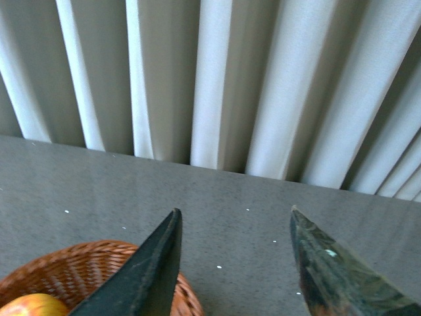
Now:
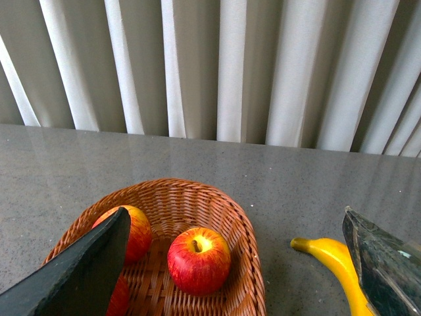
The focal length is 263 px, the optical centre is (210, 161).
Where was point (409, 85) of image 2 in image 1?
[415, 125]
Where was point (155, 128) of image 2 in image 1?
[119, 143]
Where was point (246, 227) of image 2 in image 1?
out of view
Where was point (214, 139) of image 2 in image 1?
[187, 163]
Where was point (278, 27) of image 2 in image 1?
[269, 42]
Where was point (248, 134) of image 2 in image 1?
[226, 161]
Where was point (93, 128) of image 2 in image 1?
[44, 139]
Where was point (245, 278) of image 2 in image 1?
out of view
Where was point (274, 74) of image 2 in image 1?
[261, 96]
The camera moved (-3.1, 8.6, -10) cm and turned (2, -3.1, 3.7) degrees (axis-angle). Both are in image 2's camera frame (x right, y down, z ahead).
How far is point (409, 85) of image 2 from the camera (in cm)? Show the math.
Match in image 1: (415, 125)
Lens distortion: small
Without the rotation = (415, 125) rotated by (-2, 3.1, -3.7) degrees = (435, 119)
Parallax in y = 119 - 85 = 34 px
Pixels from centre = 119 - 161 = -42 px
Depth = (focal length × move down - pixels from centre × move ahead) / parallax = (263 × 8.6 - (-42) × (-10)) / 34 = (2261.8 - 420) / 34 = 1841.8 / 34 = 54.2 cm
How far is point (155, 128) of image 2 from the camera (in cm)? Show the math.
Match in image 1: (119, 143)
Lens distortion: small
Without the rotation = (119, 143) rotated by (-2, 3.1, -3.7) degrees = (134, 158)
Parallax in y = 158 - 128 = 30 px
Pixels from centre = 158 - 161 = -3 px
Depth = (focal length × move down - pixels from centre × move ahead) / parallax = (263 × 8.6 - (-3) × (-10)) / 30 = (2261.8 - 30) / 30 = 2231.8 / 30 = 74.4 cm
